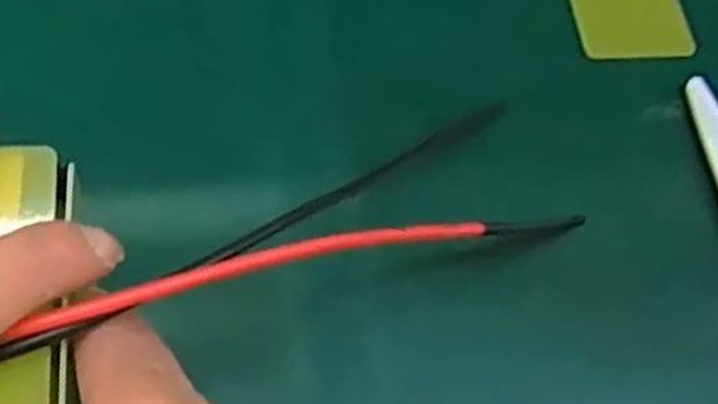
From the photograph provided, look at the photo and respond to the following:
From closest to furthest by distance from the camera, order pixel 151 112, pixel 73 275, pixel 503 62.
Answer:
1. pixel 73 275
2. pixel 151 112
3. pixel 503 62

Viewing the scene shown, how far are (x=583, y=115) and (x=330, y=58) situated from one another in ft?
0.289

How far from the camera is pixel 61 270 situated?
18.0cm

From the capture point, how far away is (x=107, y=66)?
0.306 m

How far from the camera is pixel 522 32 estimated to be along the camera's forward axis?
1.116 ft

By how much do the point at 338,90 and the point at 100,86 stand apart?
0.080m

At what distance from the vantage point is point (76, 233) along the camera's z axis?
0.187 metres

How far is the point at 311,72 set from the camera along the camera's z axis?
0.315m

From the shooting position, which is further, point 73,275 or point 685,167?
point 685,167

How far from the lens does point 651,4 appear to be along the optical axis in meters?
0.353

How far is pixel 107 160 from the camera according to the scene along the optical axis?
0.290m

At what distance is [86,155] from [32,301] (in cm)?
12.2

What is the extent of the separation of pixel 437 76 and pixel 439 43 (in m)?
0.014

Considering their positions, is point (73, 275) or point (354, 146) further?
point (354, 146)

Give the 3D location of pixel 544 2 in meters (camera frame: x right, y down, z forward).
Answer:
(0.066, -0.072, 0.347)

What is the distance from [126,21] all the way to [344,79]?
79 millimetres

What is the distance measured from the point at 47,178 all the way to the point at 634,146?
0.666 ft

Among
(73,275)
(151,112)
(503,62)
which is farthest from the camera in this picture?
(503,62)

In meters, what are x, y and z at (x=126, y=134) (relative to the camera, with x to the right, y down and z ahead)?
(-0.076, -0.022, 0.296)

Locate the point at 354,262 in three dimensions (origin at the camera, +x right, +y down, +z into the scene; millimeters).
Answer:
(-2, 18, 283)

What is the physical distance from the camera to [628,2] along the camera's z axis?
1.154ft

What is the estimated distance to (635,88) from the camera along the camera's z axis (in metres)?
0.335
